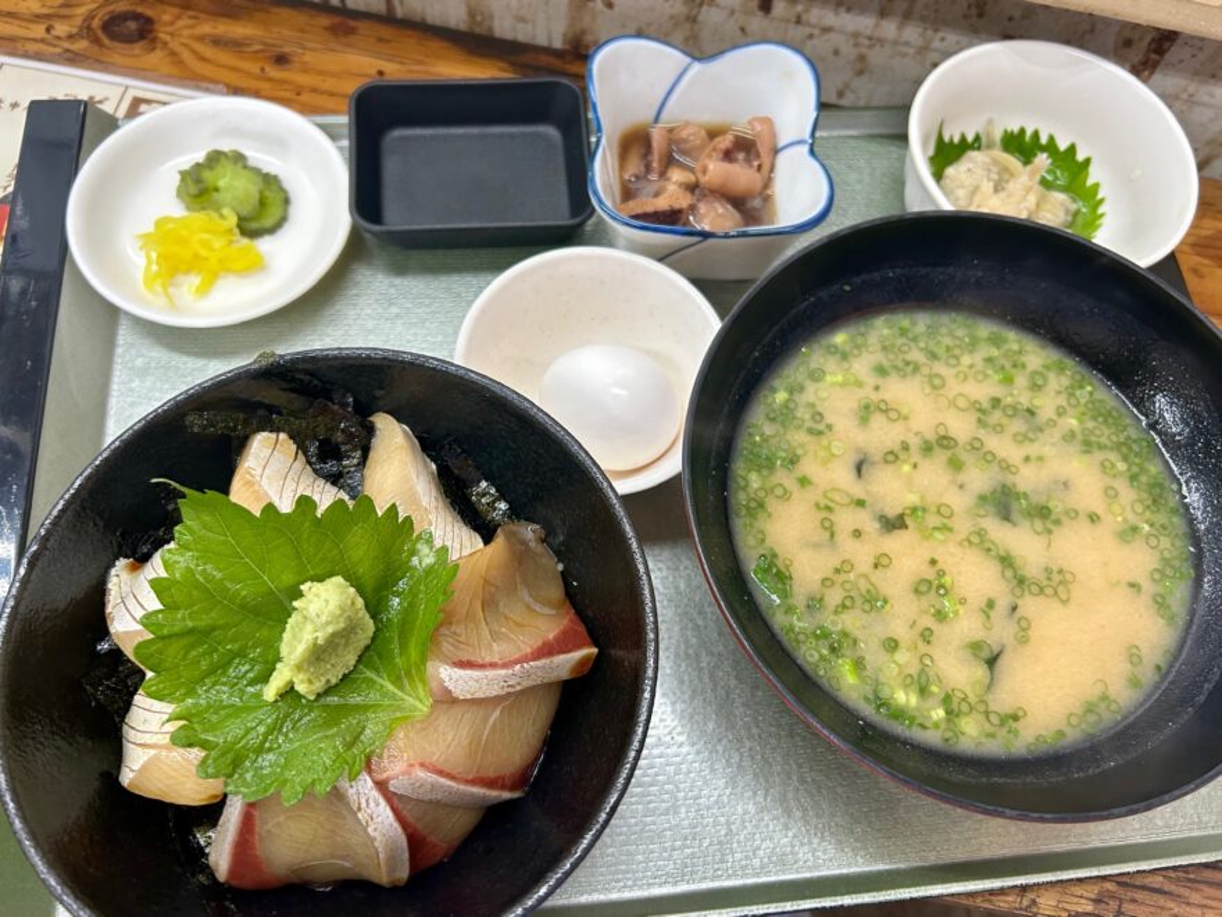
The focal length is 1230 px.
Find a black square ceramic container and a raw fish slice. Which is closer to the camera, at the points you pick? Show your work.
Black square ceramic container: at (468, 163), depth ≈ 44.7 cm
Raw fish slice: at (311, 839), depth ≈ 29.6 cm
Compare the depths: 29.6 < 44.7
Answer: raw fish slice
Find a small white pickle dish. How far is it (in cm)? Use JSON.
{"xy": [153, 186], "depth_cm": 44.2}
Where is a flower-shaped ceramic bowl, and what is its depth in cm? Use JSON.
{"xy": [714, 100], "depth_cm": 44.1}
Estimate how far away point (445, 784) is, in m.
0.297
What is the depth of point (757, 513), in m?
0.362
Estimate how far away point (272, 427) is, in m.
0.330
